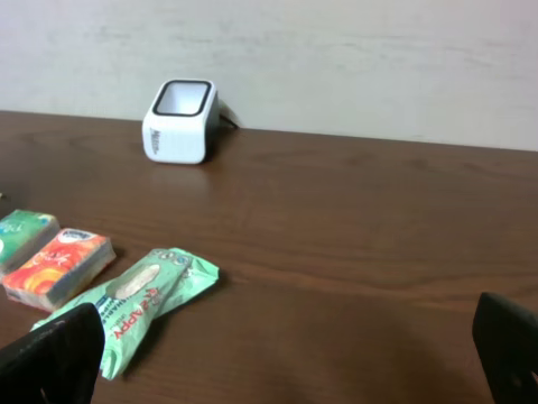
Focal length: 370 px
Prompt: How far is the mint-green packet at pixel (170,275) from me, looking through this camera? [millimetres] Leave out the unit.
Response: 292

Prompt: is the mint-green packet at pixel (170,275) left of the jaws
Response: Yes.

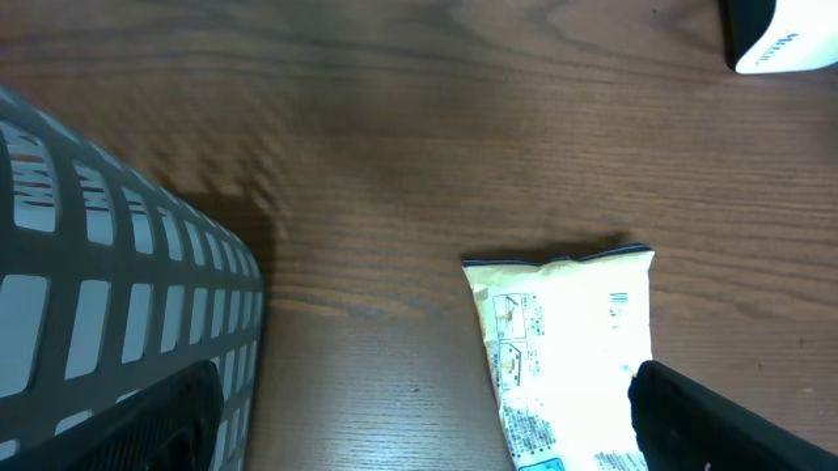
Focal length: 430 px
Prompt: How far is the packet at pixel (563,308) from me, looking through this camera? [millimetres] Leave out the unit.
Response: 287

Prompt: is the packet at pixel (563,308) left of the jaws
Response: No.

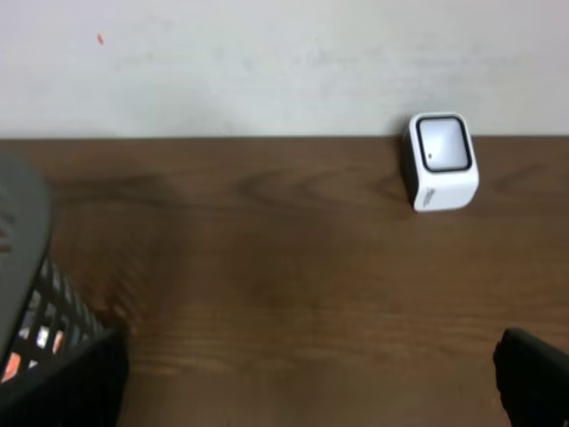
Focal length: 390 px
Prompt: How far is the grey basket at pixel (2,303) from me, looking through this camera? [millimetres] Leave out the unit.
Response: 196

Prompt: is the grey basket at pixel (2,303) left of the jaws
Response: Yes.

